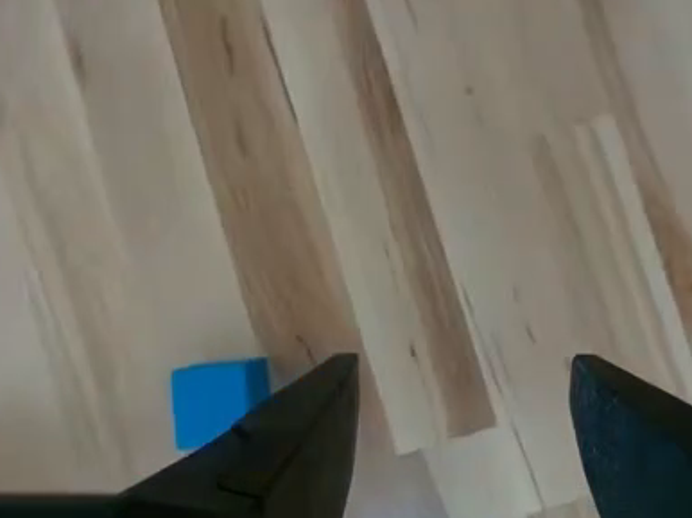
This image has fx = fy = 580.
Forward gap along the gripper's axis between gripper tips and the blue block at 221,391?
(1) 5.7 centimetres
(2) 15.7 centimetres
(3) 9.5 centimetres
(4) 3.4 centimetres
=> (3)
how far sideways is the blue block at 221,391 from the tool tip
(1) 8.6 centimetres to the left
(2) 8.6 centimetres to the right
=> (1)
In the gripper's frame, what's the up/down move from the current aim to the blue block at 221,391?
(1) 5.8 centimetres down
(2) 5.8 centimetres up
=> (1)
